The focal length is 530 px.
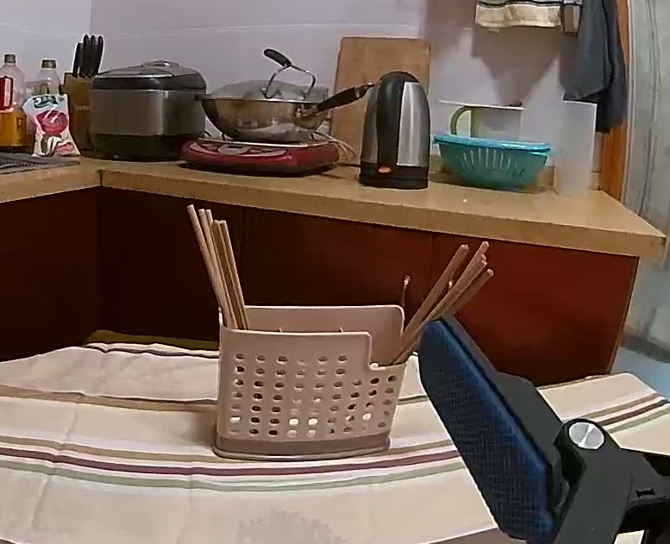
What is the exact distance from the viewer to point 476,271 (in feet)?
1.477

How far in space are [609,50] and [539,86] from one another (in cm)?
22.7

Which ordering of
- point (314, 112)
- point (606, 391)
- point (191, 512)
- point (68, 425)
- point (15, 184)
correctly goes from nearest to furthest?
point (191, 512)
point (68, 425)
point (606, 391)
point (15, 184)
point (314, 112)

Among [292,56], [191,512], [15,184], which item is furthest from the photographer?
[292,56]

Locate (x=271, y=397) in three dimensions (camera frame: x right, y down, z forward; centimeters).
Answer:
(-5.5, 11.8, 48.9)

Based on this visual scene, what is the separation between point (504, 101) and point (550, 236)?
627 mm

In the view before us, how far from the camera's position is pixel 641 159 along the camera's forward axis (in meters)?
1.421

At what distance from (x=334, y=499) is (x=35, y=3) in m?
1.654

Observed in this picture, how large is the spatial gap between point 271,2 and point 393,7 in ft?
1.216

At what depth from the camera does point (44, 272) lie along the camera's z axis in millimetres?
951

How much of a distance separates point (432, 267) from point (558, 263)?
22.0 cm

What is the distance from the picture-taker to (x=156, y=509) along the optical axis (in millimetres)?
414

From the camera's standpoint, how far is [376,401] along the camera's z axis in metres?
0.521

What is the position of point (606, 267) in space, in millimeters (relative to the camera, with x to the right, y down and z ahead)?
(464, 13, 819)

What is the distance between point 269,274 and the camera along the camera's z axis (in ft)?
3.277

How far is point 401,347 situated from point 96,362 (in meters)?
0.405

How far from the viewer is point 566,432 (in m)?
0.085

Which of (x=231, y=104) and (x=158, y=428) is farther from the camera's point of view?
(x=231, y=104)

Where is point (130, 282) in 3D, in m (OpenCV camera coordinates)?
(-0.445, 0.030, 1.111)

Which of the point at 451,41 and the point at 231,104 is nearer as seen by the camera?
the point at 231,104

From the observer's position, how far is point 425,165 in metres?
1.066

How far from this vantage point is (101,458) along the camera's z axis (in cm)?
46.2

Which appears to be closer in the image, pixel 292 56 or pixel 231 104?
pixel 231 104
